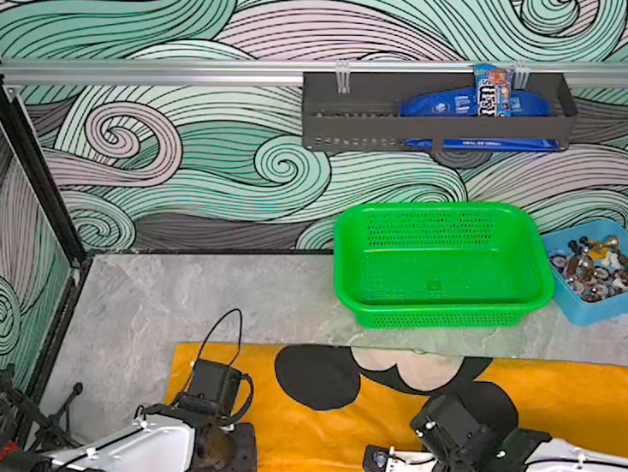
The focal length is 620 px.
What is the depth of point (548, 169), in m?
1.137
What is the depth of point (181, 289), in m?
1.185
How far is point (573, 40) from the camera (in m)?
0.955
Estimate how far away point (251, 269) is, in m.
1.213
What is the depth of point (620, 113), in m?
1.051
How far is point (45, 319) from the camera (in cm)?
117.1
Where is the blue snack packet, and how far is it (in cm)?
(494, 92), 91.5 cm
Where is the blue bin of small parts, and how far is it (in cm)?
(601, 271), 119.9 cm
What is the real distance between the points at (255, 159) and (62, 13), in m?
0.368
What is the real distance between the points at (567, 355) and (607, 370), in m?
0.069
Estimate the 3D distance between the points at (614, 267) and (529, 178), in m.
0.248
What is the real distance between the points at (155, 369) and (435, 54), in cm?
69.1
